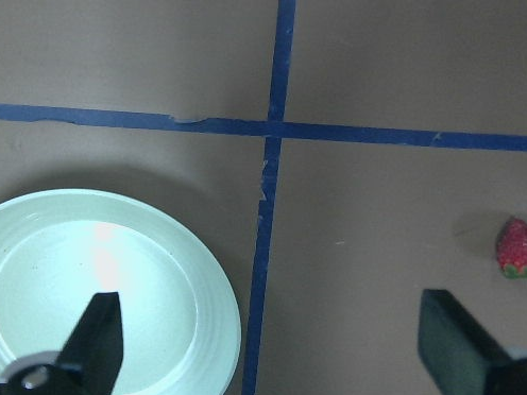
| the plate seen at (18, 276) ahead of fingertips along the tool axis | 15.1 centimeters |
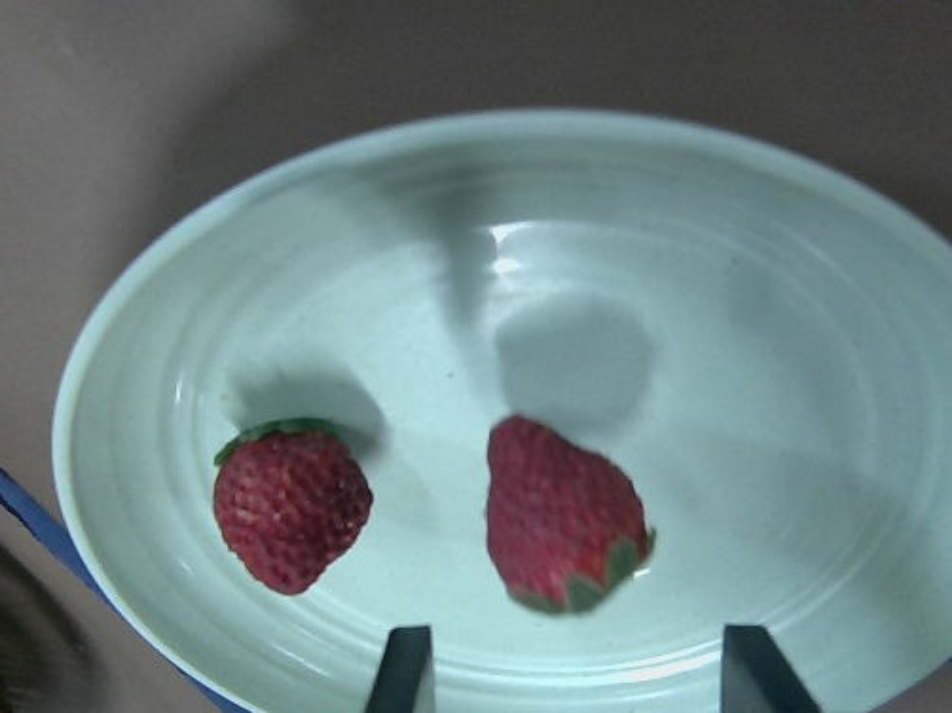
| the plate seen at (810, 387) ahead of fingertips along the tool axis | 2.5 centimeters |
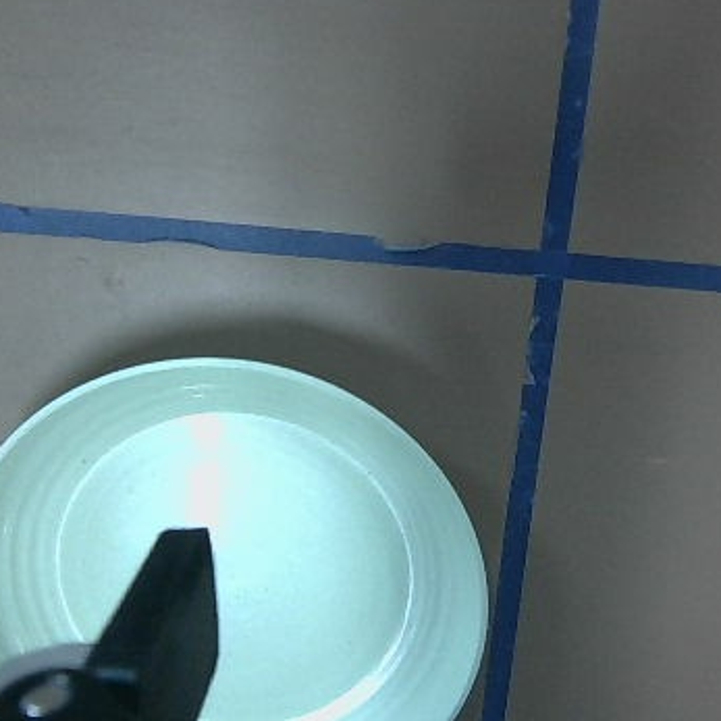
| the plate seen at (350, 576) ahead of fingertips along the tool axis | 19.9 centimeters |
